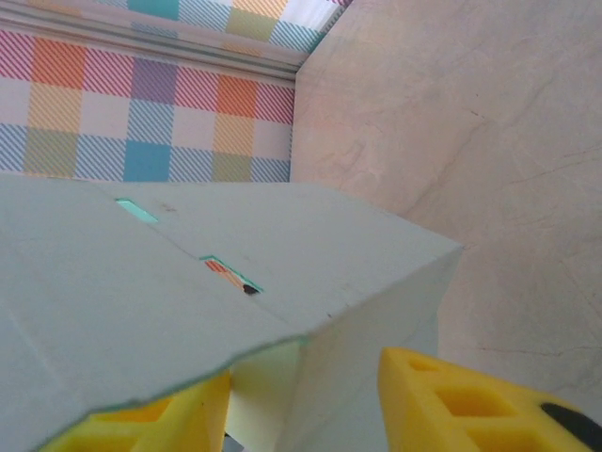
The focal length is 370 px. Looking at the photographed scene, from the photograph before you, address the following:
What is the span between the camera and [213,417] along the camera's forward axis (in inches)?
3.00

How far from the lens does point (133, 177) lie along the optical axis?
756 mm

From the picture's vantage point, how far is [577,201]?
22.8cm

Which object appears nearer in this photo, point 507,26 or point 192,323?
point 192,323

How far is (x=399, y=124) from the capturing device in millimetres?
420

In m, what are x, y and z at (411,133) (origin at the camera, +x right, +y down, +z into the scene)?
(0.124, -0.101, 0.397)

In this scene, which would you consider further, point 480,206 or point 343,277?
point 480,206

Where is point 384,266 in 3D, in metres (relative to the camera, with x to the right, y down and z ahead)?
(0.032, 0.014, 0.136)

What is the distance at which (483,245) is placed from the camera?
29.4cm

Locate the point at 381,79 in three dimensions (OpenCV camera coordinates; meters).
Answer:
(0.107, -0.186, 0.464)

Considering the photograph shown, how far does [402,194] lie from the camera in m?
0.41

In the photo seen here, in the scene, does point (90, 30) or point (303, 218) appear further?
point (90, 30)

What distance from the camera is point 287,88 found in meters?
0.87

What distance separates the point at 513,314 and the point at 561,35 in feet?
0.64

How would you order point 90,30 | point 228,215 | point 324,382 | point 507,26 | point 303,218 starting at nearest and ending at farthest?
1. point 324,382
2. point 228,215
3. point 303,218
4. point 507,26
5. point 90,30

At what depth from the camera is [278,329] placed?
0.277ft

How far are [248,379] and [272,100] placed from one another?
836 millimetres

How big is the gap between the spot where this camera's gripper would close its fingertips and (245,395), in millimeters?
18

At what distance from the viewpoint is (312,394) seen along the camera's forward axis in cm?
10.3

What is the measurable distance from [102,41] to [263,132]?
1.213ft

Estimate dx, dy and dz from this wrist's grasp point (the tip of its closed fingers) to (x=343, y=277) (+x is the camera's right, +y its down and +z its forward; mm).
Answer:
(13, -19, 25)

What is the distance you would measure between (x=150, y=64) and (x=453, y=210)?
710 millimetres

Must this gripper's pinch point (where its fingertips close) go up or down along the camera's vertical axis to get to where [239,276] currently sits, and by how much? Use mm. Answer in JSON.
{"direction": "up", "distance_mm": 22}

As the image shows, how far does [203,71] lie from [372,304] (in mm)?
818

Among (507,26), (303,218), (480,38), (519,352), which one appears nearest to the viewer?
(303,218)

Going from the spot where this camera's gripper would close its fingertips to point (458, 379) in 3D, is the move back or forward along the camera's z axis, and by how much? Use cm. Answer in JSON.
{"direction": "back", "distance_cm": 2.1}

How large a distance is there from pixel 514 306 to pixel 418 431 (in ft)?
0.81
